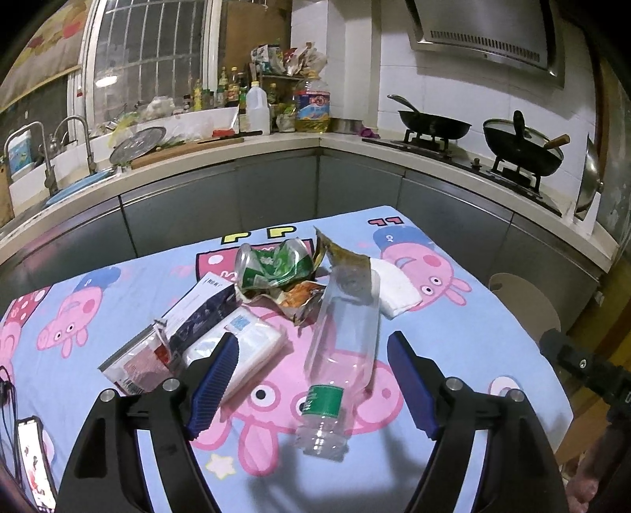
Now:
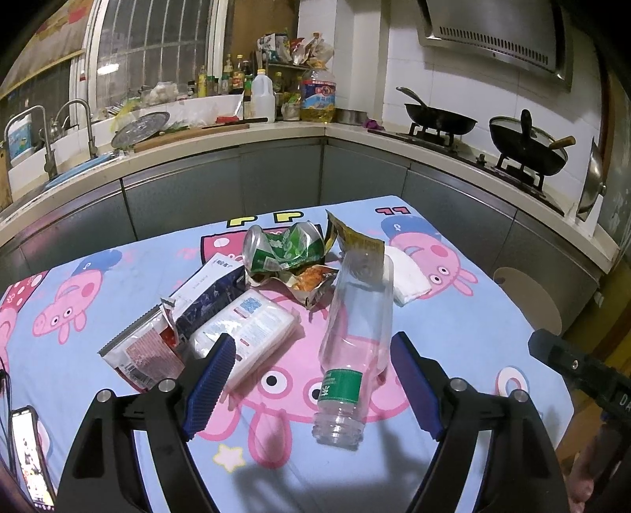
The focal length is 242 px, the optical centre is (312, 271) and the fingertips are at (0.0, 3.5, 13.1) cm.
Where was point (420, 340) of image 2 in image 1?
[415, 343]
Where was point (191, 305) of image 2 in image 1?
[183, 323]
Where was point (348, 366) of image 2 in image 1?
[331, 382]
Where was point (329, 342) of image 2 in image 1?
[317, 357]
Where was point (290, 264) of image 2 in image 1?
[279, 281]
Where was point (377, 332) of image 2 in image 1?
[364, 346]
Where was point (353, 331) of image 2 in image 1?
[340, 345]
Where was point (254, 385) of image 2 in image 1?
[244, 398]
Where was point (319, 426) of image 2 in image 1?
[302, 439]
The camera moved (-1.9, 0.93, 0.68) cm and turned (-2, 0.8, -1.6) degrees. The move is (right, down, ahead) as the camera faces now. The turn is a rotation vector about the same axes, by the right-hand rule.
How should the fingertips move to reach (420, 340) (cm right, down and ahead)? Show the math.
In image 1: (415, 343)
Lens distortion: too large to triangulate
Depth by eye ≈ 26.1 cm
Right of the camera ≈ 13.0 cm
Down from the camera ≈ 8.3 cm
From the fingertips = (right, down, depth) - fingertips = (13.0, 8.3, 26.1) - (0.0, 3.5, 13.1) = (13.0, 4.8, 13.0) cm
If I closed now, would that point be between the fingertips? no
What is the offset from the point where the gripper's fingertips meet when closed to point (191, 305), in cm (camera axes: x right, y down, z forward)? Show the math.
In image 1: (183, 323)
Lens distortion: too large to triangulate
Depth by eye ≈ 21.5 cm
Right of the camera ≈ -12.0 cm
Down from the camera ≈ 3.4 cm
From the fingertips = (right, down, depth) - fingertips = (-12.0, 3.4, 21.5) - (0.0, 3.5, 13.1) = (-12.0, -0.1, 8.4) cm
If I closed now, would that point be between the fingertips? no
